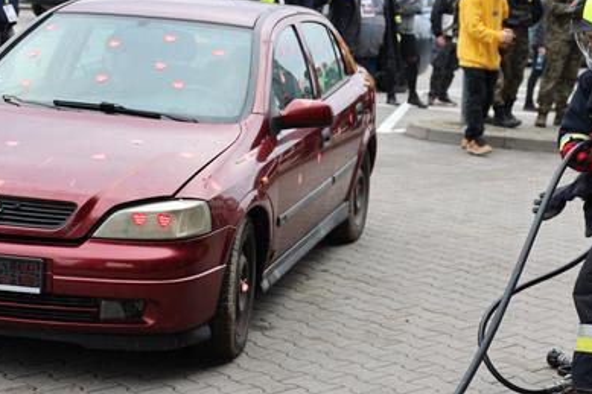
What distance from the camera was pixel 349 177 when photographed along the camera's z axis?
7.95 m

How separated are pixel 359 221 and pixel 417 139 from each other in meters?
5.44

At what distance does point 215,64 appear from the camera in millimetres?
6369

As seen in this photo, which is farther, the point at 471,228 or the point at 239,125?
the point at 471,228

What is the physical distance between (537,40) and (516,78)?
4.24 meters

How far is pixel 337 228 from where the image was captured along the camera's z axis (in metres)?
8.29

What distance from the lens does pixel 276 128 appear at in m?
6.13

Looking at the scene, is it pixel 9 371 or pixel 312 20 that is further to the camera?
pixel 312 20

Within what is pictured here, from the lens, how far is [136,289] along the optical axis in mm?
4995

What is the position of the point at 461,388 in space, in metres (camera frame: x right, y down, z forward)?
(0.59, 0.69, 4.41)

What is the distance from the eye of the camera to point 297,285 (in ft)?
23.7

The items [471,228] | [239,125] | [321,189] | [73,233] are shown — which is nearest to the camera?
[73,233]

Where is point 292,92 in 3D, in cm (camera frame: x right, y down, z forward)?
(-2, -58, 674)

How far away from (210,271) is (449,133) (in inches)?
342

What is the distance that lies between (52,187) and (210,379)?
1113 millimetres

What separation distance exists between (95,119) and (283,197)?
1042mm

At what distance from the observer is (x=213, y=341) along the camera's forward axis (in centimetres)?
548

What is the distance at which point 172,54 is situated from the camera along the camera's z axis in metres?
6.39

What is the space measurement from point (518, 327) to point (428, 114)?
965 cm

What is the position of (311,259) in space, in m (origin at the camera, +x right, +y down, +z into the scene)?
(0.10, 0.40, 7.90)

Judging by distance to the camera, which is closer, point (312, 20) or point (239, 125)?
point (239, 125)

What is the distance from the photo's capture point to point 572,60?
46.0ft

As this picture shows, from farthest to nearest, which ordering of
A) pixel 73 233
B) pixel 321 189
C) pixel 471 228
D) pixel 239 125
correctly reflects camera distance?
pixel 471 228 > pixel 321 189 > pixel 239 125 > pixel 73 233
